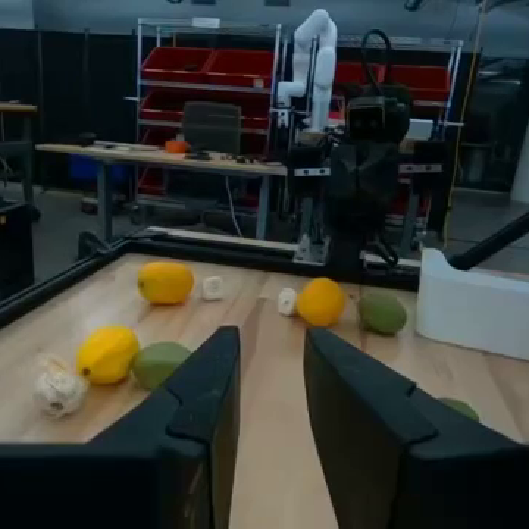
**side-to-side offset of the yellow fruit at (109,347) from fingertips**
Left by 122 mm.

**How far should the end effector advance along its axis to be level with the yellow fruit at (109,347)?**
272 mm.

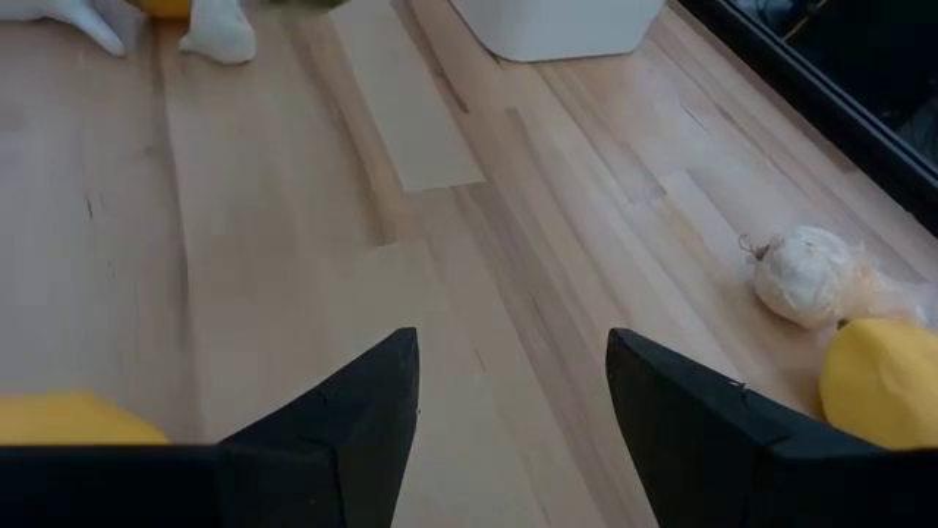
**side-to-side offset of the yellow fruit at (881,364) from fingertips**
Right by 135 mm.

**How far should the end effector advance along its axis to be level with the yellow fruit at (881,364)?**
50 mm.

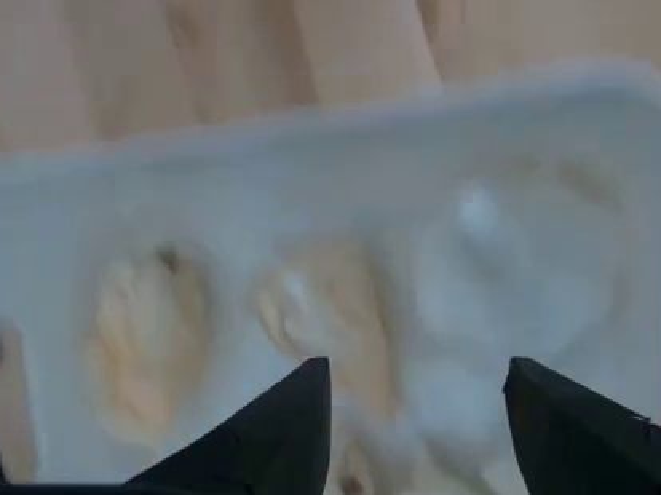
**side-to-side offset of the white tray at (382,157) from fingertips**
Left by 9 mm.

**How far should the end effector advance along its axis to be level with the white tray at (382,157)?**
94 mm.

